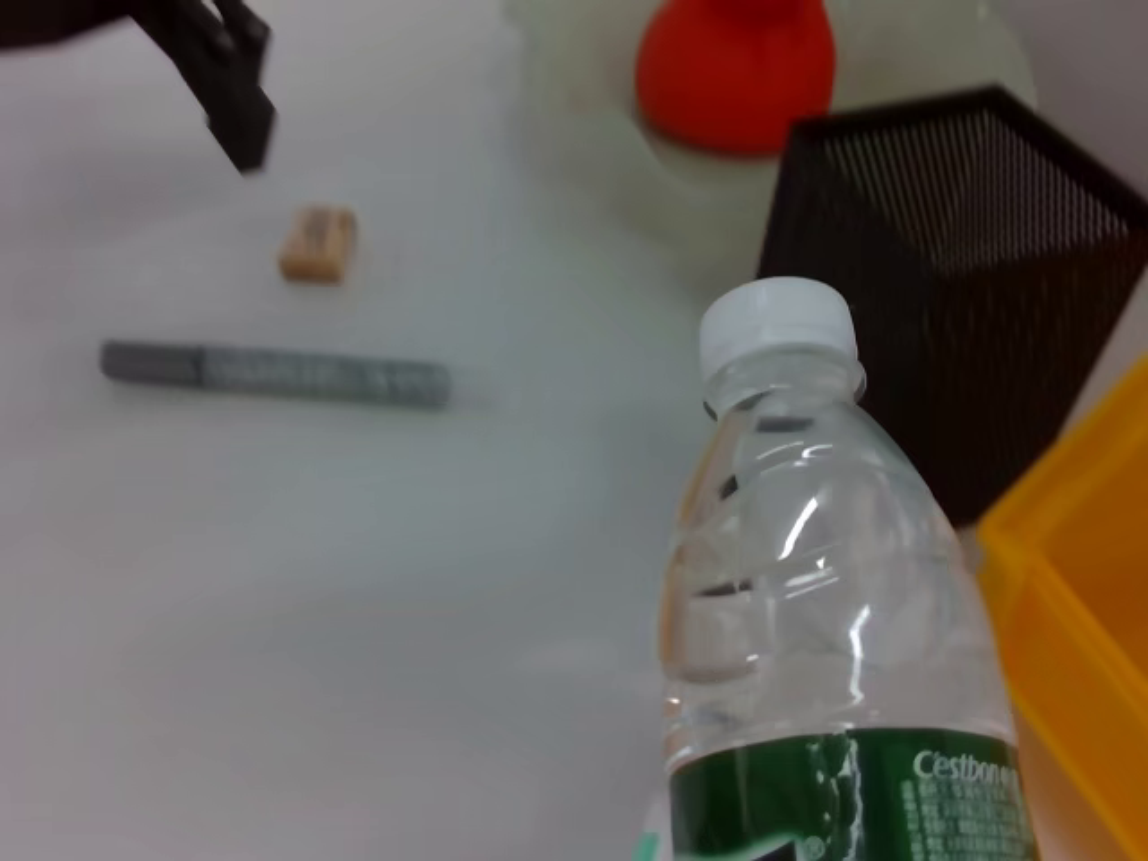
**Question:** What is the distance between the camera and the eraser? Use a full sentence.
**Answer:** The image puts the eraser at a depth of 15.9 inches.

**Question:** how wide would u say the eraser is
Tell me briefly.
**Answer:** The estimated width of the eraser is 1.0 inches.

